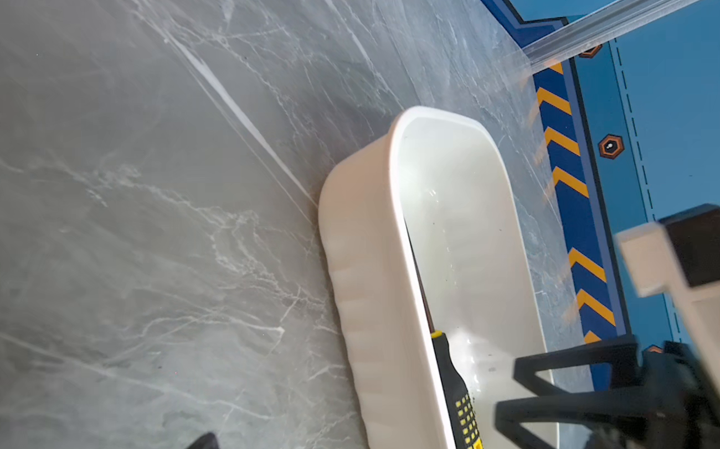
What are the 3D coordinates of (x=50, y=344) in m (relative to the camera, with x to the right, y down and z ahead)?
(-0.094, 0.035, 0.127)

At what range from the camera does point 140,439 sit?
0.14 m

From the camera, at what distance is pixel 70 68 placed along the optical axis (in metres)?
0.15

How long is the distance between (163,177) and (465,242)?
0.22 m

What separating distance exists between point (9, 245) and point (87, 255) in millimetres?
19

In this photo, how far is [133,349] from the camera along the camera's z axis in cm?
14.1

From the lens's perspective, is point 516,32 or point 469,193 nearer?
point 469,193

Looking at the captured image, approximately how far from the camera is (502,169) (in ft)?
0.91

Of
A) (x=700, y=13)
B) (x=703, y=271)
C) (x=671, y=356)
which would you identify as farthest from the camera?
(x=700, y=13)

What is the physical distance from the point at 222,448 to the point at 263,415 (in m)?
0.02

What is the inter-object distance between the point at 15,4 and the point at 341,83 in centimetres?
15.7

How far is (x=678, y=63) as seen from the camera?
2.036 feet

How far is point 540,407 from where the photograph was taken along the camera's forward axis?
189mm

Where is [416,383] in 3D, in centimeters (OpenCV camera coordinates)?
(2.7, 6.9, 16.7)

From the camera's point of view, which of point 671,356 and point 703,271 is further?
point 671,356

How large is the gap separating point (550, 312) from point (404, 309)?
459mm

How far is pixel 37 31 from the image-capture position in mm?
143

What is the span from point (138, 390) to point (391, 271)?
10.3cm

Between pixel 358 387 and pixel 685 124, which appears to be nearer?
pixel 358 387

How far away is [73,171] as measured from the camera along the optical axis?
14.1cm

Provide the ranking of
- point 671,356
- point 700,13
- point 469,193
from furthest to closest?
point 700,13 → point 469,193 → point 671,356

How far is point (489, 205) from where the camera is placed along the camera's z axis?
0.951ft

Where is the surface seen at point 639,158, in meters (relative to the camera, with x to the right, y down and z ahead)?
(0.539, -0.119, 0.658)
